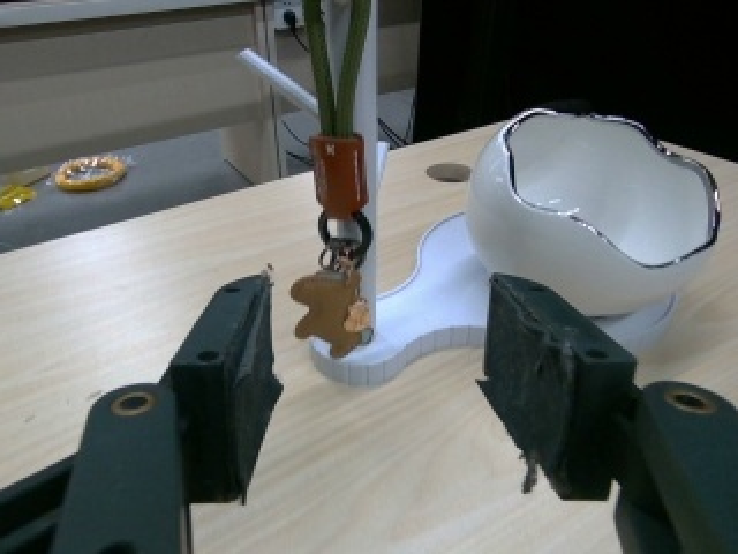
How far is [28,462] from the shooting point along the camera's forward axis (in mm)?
231

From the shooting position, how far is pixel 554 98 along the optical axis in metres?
1.306

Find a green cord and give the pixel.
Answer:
(354, 65)

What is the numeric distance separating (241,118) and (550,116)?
1537 millimetres

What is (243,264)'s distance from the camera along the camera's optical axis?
1.231 ft

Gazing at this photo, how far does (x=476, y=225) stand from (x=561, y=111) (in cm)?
8.0

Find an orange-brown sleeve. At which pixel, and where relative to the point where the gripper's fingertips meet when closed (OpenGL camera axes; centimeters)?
[337, 174], offset (-1.6, 5.0, -9.3)

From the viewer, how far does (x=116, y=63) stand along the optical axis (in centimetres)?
134.1

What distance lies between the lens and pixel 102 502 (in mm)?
50

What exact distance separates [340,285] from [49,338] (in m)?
0.201

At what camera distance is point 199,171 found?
208.6cm

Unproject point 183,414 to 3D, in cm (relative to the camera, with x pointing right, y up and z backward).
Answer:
(-2.7, -2.0, -7.1)

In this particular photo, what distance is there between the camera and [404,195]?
472 mm

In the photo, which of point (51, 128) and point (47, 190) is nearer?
point (51, 128)

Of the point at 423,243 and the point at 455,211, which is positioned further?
the point at 455,211

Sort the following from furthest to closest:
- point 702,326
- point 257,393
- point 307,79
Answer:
point 307,79 > point 702,326 > point 257,393

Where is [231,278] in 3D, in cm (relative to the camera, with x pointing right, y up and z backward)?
(-10.0, -0.1, -36.0)

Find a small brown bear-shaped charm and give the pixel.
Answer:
[328,310]

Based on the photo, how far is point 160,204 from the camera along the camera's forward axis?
1828 millimetres

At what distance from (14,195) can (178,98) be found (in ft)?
2.824
